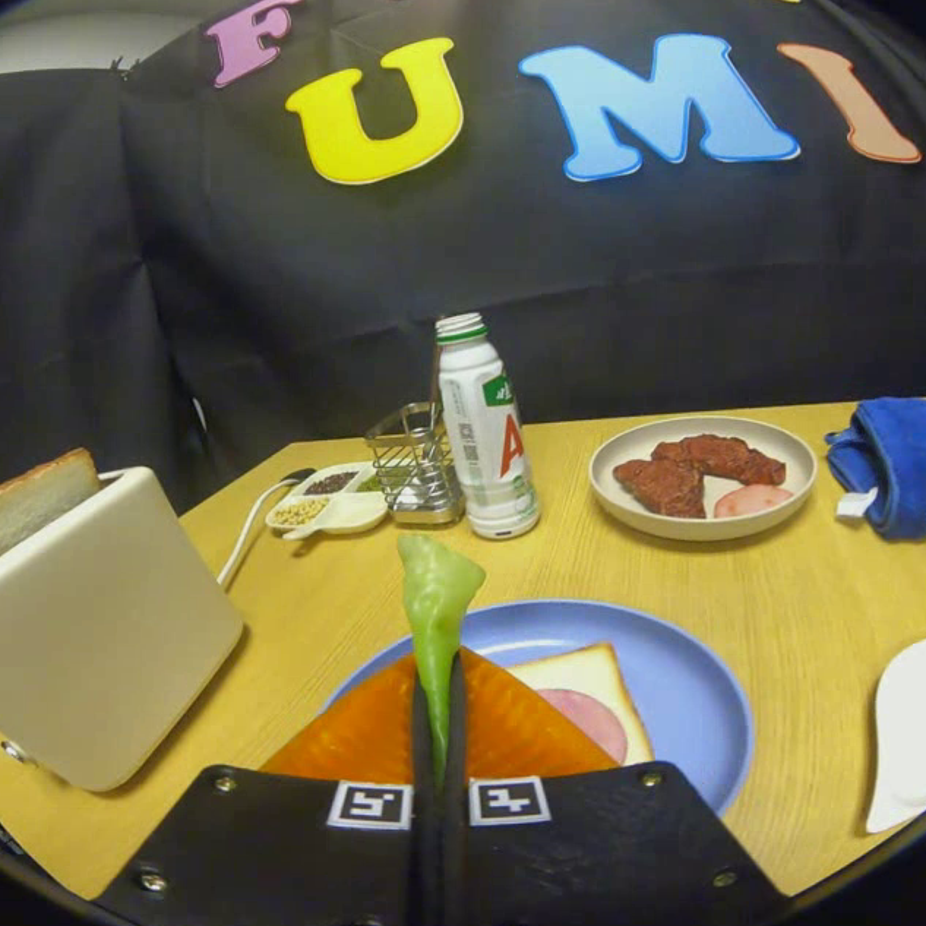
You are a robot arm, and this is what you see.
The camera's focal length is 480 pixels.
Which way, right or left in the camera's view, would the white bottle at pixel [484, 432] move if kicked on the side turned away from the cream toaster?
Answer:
left
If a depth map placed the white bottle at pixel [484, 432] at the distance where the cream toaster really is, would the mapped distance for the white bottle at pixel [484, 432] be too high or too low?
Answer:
too low
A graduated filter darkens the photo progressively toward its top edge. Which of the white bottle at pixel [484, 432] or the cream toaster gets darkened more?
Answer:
the white bottle
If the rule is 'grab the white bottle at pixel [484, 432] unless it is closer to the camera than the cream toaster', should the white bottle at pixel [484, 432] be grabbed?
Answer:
yes
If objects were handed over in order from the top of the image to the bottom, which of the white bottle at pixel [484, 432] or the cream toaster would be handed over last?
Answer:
the cream toaster
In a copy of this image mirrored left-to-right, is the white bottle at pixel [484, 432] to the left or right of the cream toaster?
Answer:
left
